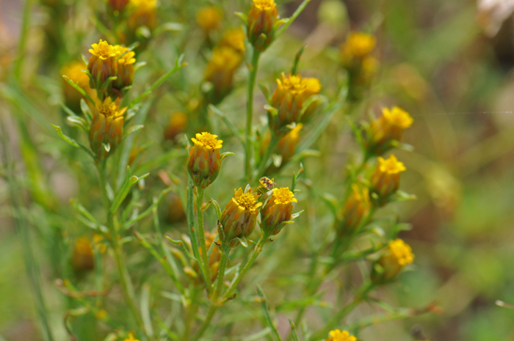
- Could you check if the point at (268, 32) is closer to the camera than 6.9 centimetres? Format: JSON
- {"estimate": false}
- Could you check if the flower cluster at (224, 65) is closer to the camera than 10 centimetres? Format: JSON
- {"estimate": false}
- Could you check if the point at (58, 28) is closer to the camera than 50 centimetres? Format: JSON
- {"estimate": true}
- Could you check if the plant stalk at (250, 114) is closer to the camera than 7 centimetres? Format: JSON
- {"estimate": false}
